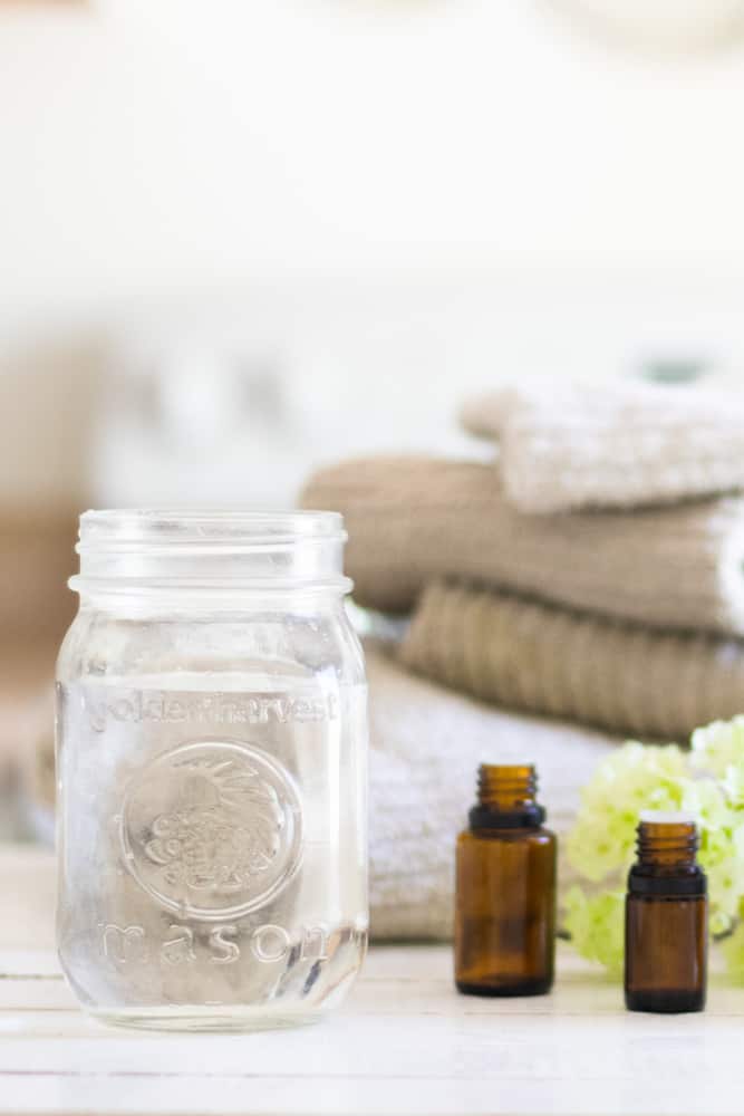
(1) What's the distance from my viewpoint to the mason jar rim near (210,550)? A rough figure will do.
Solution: Around 64cm
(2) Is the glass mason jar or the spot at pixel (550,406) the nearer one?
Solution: The glass mason jar
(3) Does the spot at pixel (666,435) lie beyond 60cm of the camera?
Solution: Yes
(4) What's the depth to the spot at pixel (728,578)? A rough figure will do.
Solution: Around 78cm
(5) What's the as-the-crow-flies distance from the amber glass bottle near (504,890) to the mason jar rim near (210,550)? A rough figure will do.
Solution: Around 13cm
